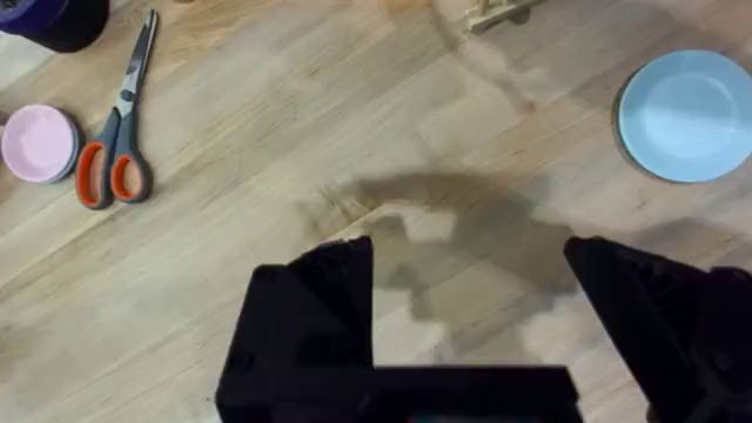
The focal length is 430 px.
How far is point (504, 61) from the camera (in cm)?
39.6
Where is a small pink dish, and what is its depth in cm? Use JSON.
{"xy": [38, 143], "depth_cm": 44.1}
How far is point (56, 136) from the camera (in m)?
0.438
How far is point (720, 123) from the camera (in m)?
0.366
